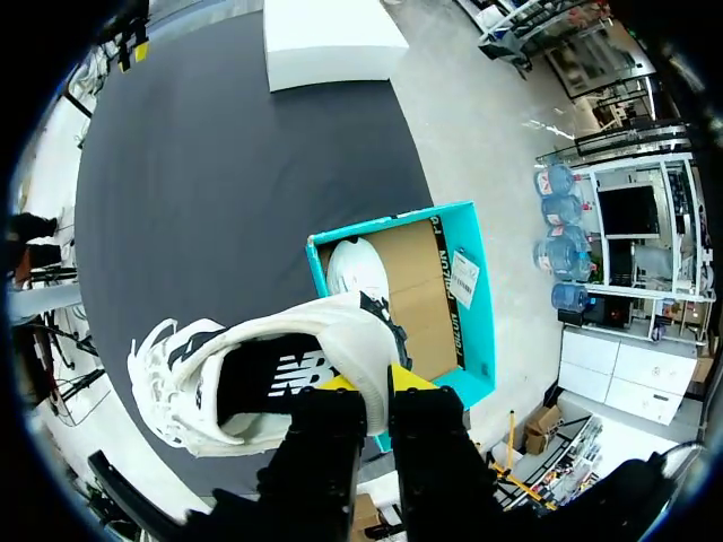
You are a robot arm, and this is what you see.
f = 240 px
The segment joining the open shoebox at (480, 340) and the point at (477, 274) has a length of 5.8 inches.
The segment joining the point at (569, 307) and the point at (437, 254) has a length of 88.8 inches.
The segment joining the point at (568, 270) and the point at (511, 207) has a length of 29.5 inches.
